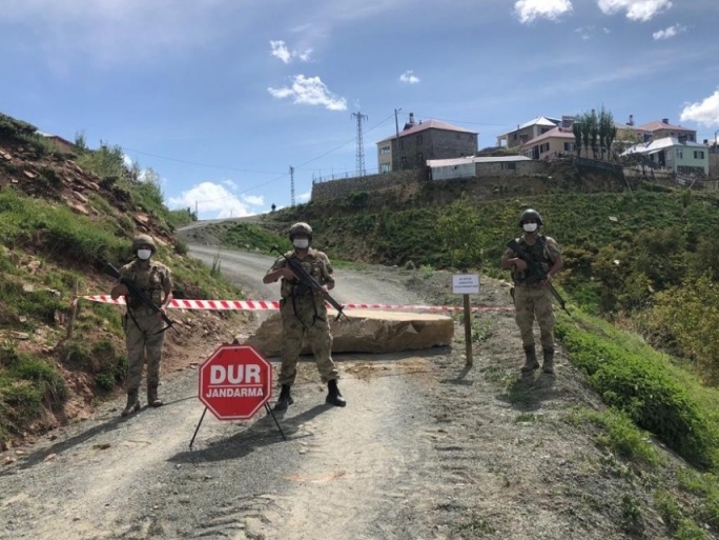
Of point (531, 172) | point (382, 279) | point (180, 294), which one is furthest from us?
point (531, 172)

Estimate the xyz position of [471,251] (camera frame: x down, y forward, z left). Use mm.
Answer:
(-838, 26400, -4947)

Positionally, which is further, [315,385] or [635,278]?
[635,278]

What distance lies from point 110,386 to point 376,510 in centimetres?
551

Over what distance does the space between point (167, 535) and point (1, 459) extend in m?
3.17

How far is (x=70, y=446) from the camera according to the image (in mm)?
6412

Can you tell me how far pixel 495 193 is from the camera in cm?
5697

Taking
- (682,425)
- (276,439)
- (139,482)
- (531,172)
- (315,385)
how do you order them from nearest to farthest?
(139,482) → (276,439) → (682,425) → (315,385) → (531,172)

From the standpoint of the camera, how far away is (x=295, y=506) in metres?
4.35

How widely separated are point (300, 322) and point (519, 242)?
3076 mm

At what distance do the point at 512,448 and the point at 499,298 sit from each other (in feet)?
30.4

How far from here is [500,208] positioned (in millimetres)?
51193

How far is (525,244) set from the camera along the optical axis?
7841 mm

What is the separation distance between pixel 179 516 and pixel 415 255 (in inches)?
1654

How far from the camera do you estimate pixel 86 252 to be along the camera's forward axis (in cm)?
1080

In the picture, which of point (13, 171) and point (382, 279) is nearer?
point (13, 171)

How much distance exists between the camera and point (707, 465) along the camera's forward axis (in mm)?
6903

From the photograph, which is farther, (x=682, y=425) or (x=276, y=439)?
(x=682, y=425)

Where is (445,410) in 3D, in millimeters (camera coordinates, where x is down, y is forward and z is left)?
(1593, 6846, -978)

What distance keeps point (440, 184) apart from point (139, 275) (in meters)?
52.9

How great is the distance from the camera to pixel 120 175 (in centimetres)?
1738

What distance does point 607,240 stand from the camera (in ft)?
150

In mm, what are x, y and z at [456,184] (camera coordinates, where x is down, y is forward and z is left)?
(-8298, 58187, -9482)
